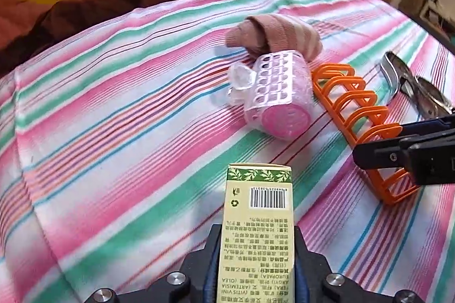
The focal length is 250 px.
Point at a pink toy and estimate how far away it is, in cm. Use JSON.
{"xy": [275, 94], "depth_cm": 14.6}
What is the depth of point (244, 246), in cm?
9.4
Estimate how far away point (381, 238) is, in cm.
13.8
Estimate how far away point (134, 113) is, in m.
0.151
